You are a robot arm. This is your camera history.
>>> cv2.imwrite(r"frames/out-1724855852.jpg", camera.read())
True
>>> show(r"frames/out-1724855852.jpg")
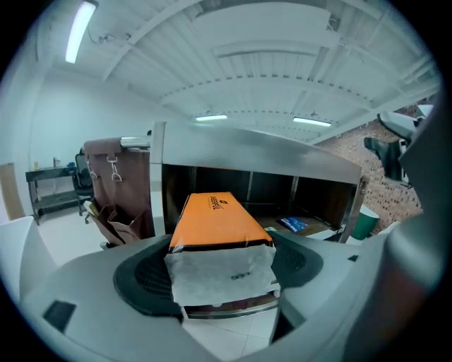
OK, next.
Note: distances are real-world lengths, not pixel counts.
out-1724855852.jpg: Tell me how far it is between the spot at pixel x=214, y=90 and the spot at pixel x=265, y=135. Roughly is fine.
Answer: Just about 290 centimeters.
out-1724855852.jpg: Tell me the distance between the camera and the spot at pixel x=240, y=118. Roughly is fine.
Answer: I'd estimate 411 centimeters.
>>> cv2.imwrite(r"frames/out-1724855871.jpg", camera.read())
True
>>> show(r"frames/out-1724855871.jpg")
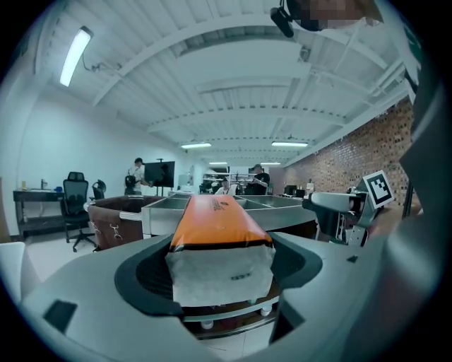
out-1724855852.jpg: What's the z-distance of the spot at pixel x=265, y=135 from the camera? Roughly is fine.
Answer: Approximately 20 centimeters.
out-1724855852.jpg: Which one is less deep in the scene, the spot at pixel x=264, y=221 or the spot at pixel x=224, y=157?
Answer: That's the spot at pixel x=224, y=157.
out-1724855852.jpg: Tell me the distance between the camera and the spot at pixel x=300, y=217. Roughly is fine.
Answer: About 50 centimeters from the camera.
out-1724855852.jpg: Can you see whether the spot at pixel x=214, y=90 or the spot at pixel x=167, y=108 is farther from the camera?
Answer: The spot at pixel x=167, y=108 is the more distant one.
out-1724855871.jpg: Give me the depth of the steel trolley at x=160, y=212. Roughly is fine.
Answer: Estimated at 27 centimeters.
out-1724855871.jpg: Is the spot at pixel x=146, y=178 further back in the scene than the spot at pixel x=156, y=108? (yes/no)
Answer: yes
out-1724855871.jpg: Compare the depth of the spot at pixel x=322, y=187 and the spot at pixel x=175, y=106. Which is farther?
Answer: It would be the spot at pixel x=322, y=187.
